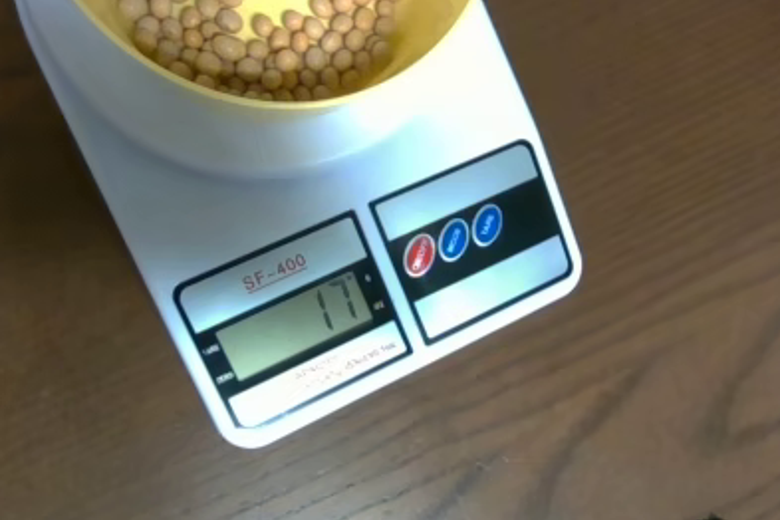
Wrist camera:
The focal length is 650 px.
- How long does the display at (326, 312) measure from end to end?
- 5.1 cm
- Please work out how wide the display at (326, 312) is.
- 1.8 cm
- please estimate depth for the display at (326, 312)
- 22.4 cm
